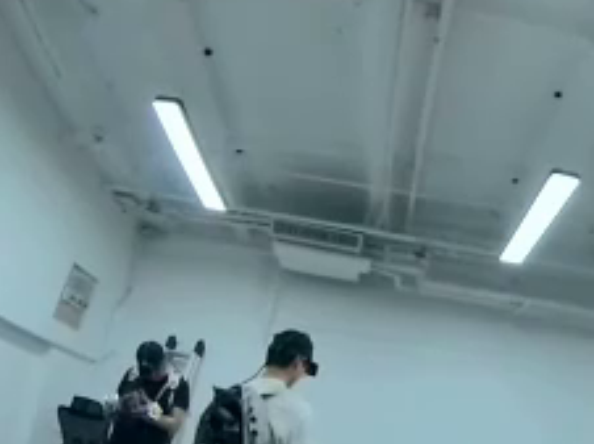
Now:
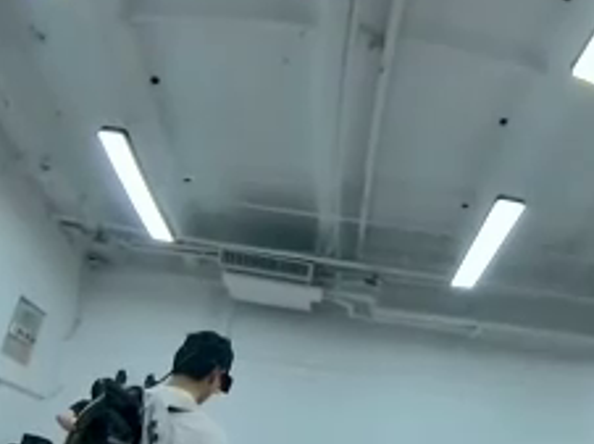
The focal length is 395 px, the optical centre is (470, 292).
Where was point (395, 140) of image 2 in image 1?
[448, 112]
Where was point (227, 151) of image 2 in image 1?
[279, 122]
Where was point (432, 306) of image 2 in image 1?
[479, 280]
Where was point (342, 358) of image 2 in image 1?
[389, 330]
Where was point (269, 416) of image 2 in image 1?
[323, 388]
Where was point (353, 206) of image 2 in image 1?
[404, 178]
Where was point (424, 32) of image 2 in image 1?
[480, 3]
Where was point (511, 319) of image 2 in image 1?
[558, 297]
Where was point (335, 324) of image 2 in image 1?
[382, 296]
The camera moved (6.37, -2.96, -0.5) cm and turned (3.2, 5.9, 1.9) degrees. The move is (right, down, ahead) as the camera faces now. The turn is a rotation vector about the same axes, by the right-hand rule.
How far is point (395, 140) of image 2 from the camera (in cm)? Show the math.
Match in image 1: (448, 112)
Lens distortion: too large to triangulate
Depth by eye ~ 282.1 cm
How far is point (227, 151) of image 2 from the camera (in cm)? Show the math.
Match in image 1: (279, 122)
Lens distortion: too large to triangulate
Depth by eye ~ 261.7 cm
